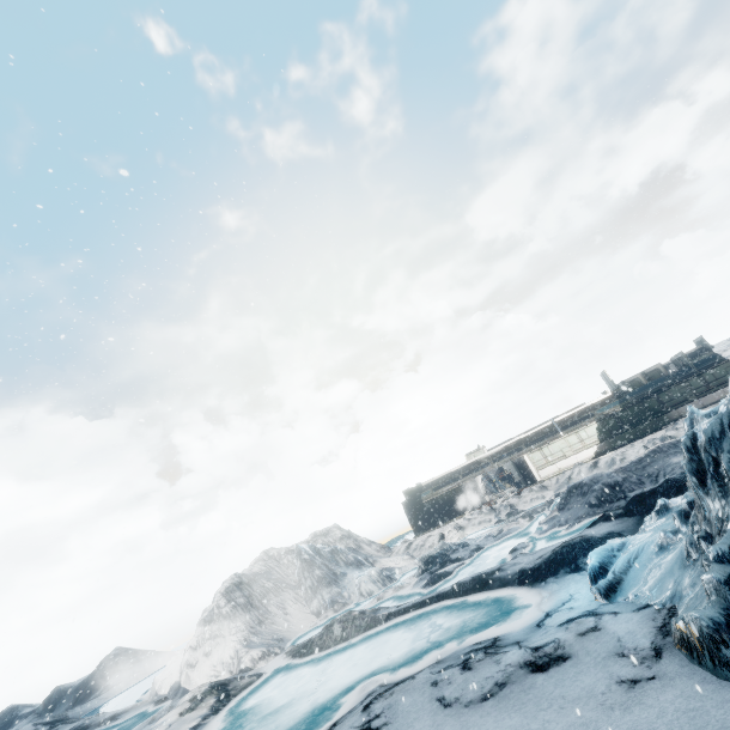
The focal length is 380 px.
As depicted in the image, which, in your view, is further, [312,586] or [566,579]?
[312,586]

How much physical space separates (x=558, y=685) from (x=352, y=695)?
299 inches

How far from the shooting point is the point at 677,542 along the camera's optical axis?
31.3ft

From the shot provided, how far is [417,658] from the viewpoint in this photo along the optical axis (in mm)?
13064

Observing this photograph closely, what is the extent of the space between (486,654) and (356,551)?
95.2 feet

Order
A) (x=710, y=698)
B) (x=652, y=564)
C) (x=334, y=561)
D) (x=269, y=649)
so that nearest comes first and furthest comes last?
(x=710, y=698) < (x=652, y=564) < (x=269, y=649) < (x=334, y=561)

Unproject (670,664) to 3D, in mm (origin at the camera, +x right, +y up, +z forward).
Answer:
(5378, -5298, 6783)

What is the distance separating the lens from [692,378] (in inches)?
1315

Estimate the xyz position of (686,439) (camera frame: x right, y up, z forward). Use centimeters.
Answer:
(694, -164, 838)

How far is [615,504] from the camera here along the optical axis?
19.5 meters

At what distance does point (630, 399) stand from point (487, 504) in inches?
638

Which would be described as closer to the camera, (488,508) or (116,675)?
(488,508)

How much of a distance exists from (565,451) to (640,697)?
33425 millimetres

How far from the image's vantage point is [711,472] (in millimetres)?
7656

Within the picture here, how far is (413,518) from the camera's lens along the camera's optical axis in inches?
1634

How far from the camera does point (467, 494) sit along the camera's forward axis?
130 feet

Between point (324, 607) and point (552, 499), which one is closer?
point (324, 607)

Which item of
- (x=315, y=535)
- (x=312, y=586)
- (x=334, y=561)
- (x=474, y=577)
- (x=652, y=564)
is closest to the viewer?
(x=652, y=564)

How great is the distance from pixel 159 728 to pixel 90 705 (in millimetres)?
28898

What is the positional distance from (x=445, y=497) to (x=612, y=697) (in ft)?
115

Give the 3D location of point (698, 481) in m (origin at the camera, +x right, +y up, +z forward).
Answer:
(6.80, -2.41, 7.91)

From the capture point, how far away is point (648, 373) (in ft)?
120

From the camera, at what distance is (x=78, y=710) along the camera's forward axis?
1340 inches
